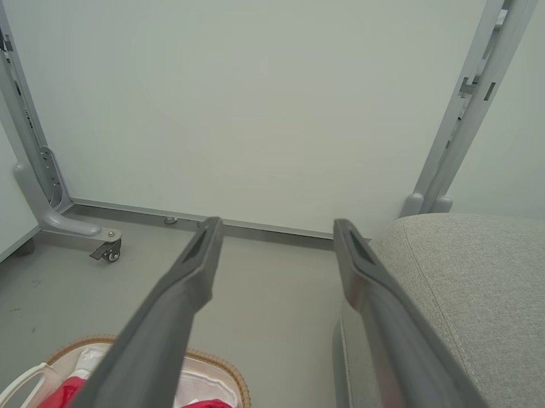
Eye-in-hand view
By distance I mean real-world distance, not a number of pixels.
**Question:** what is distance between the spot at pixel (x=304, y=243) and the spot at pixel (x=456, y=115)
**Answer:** 49.8cm

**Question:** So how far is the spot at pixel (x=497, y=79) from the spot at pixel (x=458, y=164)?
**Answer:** 18.3cm

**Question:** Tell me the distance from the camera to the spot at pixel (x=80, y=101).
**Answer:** 64.3cm

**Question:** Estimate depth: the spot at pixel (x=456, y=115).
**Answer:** 57.7cm

